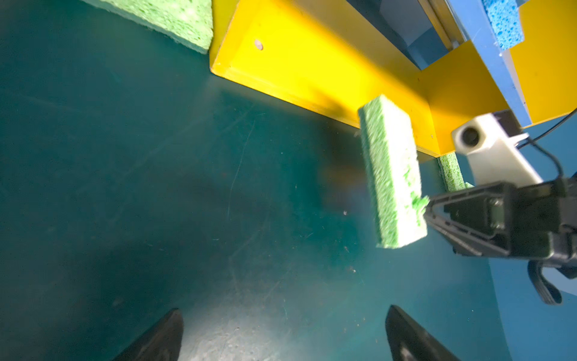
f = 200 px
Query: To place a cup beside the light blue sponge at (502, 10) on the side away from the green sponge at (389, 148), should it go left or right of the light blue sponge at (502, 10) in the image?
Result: right
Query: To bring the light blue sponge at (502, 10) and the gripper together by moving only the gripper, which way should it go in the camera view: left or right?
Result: right
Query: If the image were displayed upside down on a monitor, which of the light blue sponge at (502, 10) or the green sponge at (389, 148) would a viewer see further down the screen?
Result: the light blue sponge
